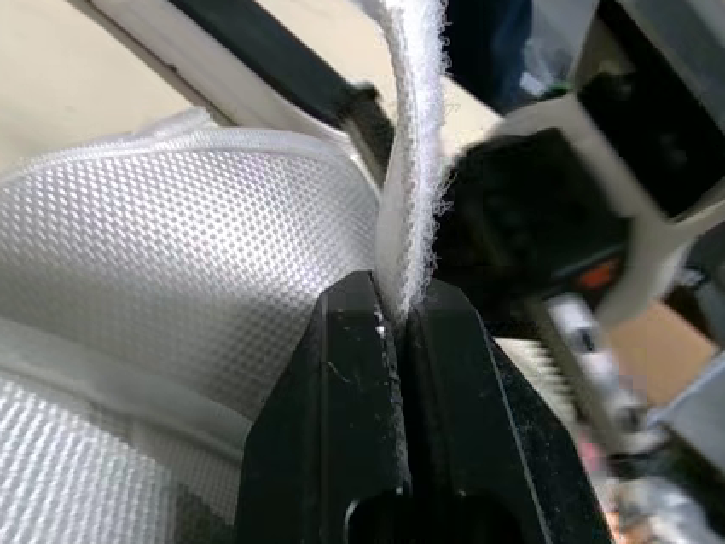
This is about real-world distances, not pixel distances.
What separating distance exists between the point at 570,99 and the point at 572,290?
44 mm

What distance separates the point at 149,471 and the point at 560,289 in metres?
0.111

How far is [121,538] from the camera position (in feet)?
0.213

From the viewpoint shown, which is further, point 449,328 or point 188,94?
point 188,94

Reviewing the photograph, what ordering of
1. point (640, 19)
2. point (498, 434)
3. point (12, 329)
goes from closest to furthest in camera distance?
1. point (498, 434)
2. point (12, 329)
3. point (640, 19)

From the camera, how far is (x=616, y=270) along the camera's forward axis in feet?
0.524

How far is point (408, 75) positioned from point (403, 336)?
0.098 feet

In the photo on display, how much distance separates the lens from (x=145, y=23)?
0.288 metres

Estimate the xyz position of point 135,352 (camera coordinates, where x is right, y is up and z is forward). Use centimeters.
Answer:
(-3.3, -1.2, 9.5)

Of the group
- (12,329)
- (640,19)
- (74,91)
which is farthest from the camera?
(74,91)

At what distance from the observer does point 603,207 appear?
15.2cm

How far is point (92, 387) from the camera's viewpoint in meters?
0.087

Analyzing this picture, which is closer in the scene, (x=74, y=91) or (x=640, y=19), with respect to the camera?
(x=640, y=19)

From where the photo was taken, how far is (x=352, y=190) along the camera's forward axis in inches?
4.86

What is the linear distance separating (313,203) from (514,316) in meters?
0.067

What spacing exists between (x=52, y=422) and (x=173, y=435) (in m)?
0.021

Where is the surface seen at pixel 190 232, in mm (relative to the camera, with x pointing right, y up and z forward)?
(-27, 6, 102)

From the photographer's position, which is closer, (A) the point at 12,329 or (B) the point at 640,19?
(A) the point at 12,329

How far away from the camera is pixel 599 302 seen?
0.169 meters

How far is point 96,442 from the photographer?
0.070m

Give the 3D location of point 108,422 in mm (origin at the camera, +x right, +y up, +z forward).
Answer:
(-32, -19, 83)

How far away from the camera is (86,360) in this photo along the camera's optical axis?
8.9cm
